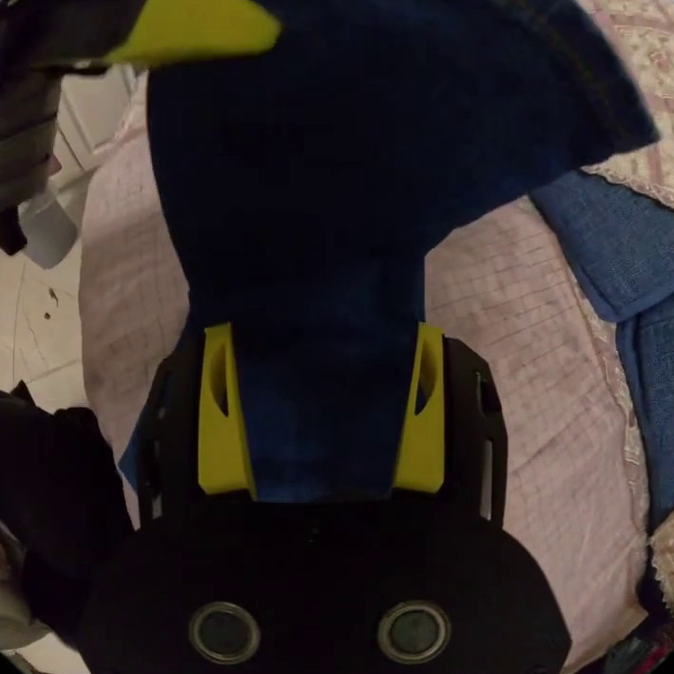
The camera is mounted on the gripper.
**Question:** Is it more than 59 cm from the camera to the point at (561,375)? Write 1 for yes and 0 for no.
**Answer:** 0

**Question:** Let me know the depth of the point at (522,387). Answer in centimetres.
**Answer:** 25.4 cm

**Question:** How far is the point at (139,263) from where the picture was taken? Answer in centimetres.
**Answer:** 24.7 cm

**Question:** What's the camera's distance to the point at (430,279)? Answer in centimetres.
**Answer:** 28.3 cm

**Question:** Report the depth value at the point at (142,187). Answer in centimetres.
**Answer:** 28.3 cm

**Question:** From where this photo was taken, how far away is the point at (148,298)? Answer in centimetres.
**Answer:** 23.4 cm

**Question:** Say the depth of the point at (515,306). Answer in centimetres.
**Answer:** 28.3 cm

